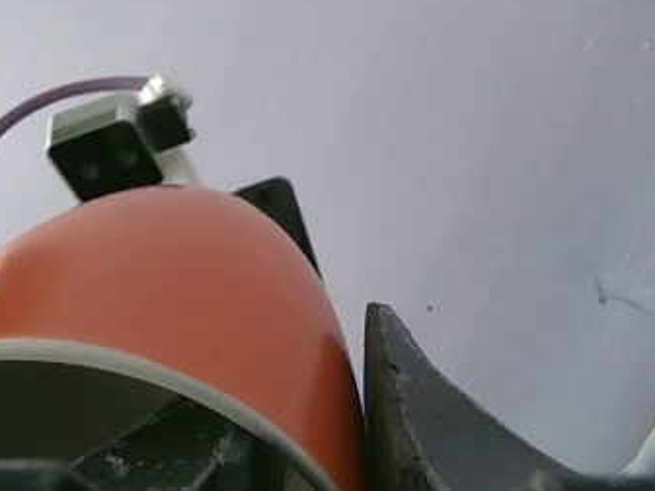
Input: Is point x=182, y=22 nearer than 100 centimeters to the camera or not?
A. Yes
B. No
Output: A
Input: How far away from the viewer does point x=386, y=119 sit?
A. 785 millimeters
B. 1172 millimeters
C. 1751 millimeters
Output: A
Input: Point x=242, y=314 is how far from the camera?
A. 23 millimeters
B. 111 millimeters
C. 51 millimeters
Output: B
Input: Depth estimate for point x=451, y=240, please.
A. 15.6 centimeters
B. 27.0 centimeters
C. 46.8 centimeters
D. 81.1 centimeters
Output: D
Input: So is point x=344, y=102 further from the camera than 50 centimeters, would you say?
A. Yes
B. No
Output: A
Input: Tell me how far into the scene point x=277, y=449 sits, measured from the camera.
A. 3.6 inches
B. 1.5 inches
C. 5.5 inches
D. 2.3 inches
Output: A
